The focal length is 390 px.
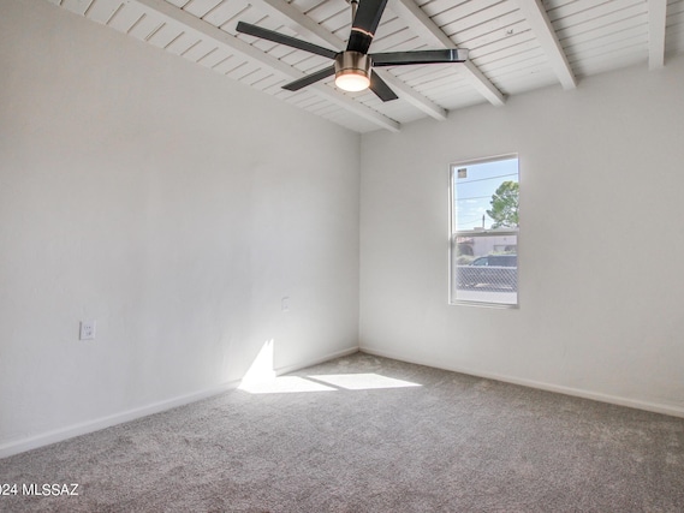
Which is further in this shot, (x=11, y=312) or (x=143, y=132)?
(x=143, y=132)

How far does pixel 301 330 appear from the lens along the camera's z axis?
4.13 meters

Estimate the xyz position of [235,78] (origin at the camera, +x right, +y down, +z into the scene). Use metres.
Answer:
(-0.93, -1.56, 3.45)

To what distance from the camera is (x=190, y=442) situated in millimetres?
2516

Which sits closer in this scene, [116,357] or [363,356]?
[116,357]

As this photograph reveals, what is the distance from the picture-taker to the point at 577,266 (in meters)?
3.25

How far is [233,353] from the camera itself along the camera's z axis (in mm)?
3493

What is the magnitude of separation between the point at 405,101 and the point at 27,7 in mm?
2886

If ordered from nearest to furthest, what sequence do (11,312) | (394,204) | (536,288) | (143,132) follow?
(11,312), (143,132), (536,288), (394,204)

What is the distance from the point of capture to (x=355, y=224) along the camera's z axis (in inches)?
188

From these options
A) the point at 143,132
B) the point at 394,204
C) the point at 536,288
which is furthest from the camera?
the point at 394,204

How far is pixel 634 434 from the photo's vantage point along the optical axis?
2.52 m

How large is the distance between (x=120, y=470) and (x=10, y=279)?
1294 millimetres

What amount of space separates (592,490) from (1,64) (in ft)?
13.2

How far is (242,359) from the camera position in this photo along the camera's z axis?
356 centimetres

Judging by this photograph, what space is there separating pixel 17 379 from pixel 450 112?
4.14 m

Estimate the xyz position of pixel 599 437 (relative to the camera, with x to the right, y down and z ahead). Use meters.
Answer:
(1.69, 1.19, 2.48)

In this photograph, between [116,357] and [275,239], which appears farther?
[275,239]

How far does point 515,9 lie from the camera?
236 centimetres

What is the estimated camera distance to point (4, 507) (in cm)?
189

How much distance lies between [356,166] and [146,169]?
2505 mm

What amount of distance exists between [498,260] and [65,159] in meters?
3.58

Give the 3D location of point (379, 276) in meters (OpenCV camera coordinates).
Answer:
(0.45, 0.24, 4.63)
